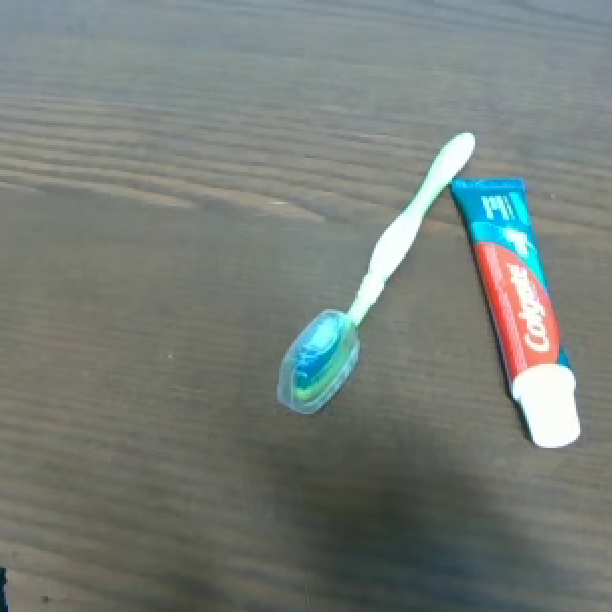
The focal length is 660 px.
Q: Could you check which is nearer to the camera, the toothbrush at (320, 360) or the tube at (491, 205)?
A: toothbrush
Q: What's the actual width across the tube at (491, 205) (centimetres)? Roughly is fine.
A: 2
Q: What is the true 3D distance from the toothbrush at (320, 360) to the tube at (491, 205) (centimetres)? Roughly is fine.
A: 12
